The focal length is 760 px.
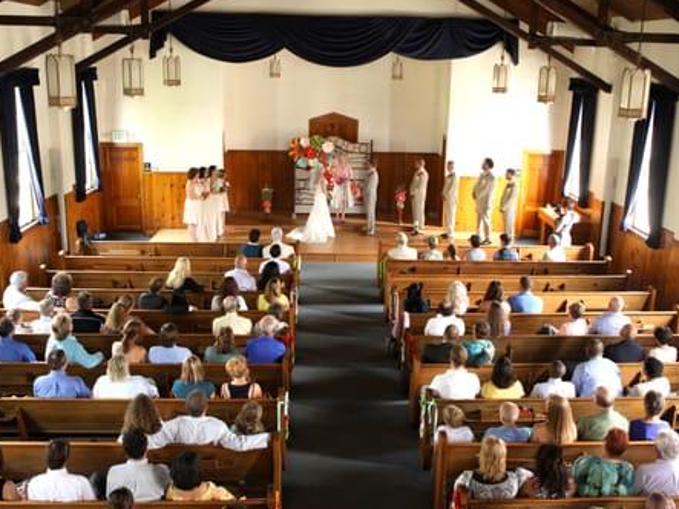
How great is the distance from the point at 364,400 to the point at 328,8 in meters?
8.72

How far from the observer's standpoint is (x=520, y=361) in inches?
308

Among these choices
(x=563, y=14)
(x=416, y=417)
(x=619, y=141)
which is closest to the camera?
(x=416, y=417)

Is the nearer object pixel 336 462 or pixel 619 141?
pixel 336 462

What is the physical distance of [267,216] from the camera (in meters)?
16.2

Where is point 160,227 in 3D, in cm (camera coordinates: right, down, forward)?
(-367, -55, 1558)

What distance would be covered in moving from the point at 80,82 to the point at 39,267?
12.0 feet

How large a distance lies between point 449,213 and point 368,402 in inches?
283

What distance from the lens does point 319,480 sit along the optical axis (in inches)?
251

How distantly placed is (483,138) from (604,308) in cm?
670

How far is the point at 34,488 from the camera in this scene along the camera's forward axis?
4.59m

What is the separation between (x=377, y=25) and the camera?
1386 centimetres

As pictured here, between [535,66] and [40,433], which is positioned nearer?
[40,433]

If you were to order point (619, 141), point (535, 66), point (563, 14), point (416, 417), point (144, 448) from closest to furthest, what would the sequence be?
1. point (144, 448)
2. point (416, 417)
3. point (563, 14)
4. point (619, 141)
5. point (535, 66)

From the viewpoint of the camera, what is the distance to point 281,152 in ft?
55.0

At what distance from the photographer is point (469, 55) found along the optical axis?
47.0ft

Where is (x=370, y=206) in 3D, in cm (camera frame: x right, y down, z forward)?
(60, -94, 1479)

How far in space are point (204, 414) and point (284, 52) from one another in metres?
12.4

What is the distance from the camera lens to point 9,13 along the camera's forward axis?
10386mm

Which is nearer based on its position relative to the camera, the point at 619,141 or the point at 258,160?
the point at 619,141

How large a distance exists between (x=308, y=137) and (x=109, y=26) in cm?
620

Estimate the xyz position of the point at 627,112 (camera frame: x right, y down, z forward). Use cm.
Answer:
(298, -147, 779)

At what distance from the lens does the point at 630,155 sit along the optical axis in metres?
11.8
